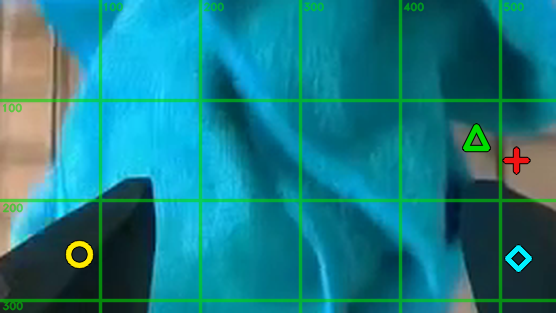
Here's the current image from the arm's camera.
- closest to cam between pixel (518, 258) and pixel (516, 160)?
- It's pixel (518, 258).
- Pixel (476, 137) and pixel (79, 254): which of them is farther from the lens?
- Pixel (476, 137) is the farther one.
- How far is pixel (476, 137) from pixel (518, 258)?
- Straight line: 176 millimeters.
